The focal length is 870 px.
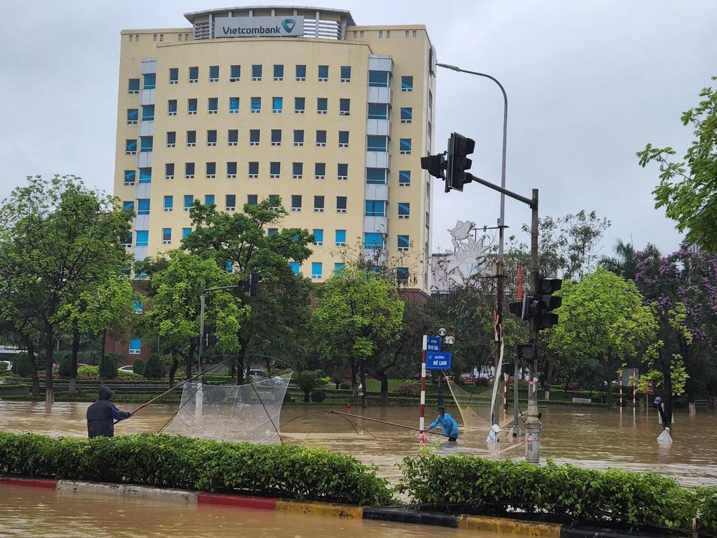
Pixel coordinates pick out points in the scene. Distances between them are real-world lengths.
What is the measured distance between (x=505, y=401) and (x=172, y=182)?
52.7 meters

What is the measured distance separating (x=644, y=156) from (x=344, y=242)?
58623 millimetres

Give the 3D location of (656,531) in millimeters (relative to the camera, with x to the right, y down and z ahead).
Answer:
(3678, 3236, 10672)

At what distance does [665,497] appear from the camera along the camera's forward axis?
419 inches

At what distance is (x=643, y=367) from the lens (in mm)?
69250

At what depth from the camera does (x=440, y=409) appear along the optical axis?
27906mm

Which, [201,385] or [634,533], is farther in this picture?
[201,385]

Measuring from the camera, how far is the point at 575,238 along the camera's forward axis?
74938mm

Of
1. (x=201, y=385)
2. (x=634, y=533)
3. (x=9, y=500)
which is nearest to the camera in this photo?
(x=634, y=533)

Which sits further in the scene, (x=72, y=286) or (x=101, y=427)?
(x=72, y=286)

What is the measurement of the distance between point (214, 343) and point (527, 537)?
149 ft

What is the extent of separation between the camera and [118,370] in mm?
69625

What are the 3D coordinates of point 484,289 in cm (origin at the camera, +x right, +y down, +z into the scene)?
(934, 153, 6431)

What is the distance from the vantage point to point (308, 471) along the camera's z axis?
41.5ft

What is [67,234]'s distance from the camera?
52.0 meters

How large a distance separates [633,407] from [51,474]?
46.5m

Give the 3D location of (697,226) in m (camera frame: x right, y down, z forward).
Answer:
(6.85, -0.86, 17.50)

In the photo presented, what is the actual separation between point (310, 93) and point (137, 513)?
228 ft

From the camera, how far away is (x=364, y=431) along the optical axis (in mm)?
33062

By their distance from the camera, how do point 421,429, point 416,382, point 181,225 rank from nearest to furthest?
point 421,429 → point 416,382 → point 181,225

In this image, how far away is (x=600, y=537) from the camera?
10594 mm

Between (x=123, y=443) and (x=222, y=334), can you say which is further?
(x=222, y=334)

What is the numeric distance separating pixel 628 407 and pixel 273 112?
3992 cm
